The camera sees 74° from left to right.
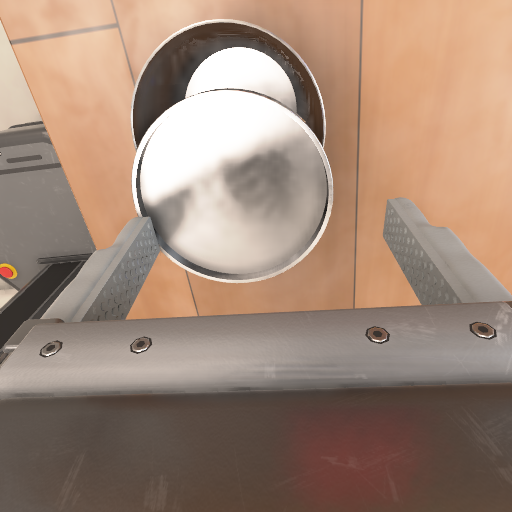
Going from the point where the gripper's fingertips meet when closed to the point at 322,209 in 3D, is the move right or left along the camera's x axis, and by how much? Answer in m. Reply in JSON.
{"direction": "right", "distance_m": 0.027}

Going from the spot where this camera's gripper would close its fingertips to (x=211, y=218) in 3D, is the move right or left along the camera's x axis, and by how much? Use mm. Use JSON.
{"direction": "left", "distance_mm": 28}

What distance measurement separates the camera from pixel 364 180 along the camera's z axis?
0.239m

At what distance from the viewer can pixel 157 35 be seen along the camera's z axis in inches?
7.84

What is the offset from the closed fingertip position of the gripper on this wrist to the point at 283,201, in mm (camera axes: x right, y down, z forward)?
(8, -12, 1)

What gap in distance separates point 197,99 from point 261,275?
0.296ft

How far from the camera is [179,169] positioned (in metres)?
0.158

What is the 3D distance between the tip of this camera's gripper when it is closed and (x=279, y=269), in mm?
27

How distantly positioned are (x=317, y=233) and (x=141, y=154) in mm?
90

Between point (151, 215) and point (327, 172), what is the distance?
0.089 m

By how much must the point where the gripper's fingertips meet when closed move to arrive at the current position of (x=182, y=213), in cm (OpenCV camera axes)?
(-4.2, -0.7, 0.6)

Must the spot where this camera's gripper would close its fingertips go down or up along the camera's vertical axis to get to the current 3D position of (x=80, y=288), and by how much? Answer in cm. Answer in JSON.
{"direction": "down", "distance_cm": 2.6}

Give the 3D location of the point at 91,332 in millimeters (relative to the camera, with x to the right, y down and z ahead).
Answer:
(-38, 18, 78)

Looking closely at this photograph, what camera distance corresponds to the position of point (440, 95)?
0.210 metres

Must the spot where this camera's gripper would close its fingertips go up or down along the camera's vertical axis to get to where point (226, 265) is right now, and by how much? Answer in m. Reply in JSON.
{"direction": "down", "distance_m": 0.020}

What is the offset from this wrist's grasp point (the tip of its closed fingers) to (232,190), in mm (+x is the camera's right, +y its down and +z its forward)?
(-17, -17, -1)

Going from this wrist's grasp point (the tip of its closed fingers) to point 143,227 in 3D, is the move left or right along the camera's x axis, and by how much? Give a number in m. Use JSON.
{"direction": "left", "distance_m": 0.056}

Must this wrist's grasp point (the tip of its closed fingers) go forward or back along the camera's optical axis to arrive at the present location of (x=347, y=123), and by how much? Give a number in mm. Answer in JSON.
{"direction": "forward", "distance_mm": 57}

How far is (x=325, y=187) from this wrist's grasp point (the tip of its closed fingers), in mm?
33

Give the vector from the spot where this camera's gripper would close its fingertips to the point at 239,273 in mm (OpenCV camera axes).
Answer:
(-14, 24, 23)
